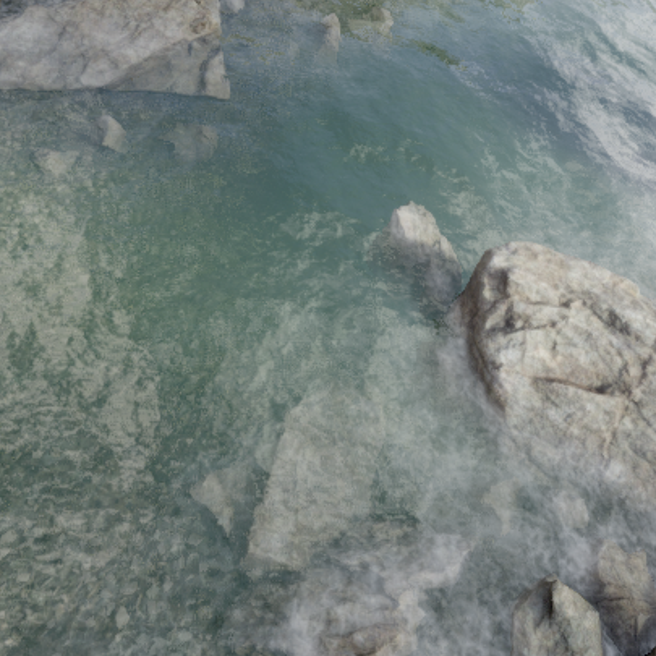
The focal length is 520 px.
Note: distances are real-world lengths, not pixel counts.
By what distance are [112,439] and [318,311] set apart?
560 cm

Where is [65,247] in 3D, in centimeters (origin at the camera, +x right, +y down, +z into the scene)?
(-625, -195, 1198)

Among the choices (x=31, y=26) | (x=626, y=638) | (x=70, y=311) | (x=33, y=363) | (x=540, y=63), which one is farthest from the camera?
(x=540, y=63)

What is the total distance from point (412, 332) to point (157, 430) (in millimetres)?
6636

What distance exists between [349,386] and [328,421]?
3.59 feet

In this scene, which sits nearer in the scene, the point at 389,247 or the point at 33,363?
the point at 33,363

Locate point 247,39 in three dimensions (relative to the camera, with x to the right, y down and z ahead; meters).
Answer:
(-2.73, -9.67, 16.51)

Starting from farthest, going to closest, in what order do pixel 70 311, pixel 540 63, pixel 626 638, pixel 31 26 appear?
pixel 540 63
pixel 31 26
pixel 70 311
pixel 626 638

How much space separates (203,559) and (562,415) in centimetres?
763

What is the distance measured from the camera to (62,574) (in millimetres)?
9069

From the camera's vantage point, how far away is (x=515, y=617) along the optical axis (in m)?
9.36

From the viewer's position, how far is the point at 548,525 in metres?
11.2

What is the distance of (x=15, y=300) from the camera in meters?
11.1

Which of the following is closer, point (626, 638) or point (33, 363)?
point (626, 638)

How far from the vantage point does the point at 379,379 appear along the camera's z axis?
12.6 metres

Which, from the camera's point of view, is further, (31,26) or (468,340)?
(31,26)

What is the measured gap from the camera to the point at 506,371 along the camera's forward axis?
35.8 ft

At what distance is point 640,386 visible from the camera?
11.0m

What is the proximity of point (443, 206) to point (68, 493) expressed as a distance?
12.7 metres

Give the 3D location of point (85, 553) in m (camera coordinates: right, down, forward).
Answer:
(-4.29, 3.91, 9.32)

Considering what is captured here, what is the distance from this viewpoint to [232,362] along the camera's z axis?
12.0 metres

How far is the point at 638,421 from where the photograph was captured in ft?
36.7

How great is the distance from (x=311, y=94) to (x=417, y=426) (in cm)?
1123
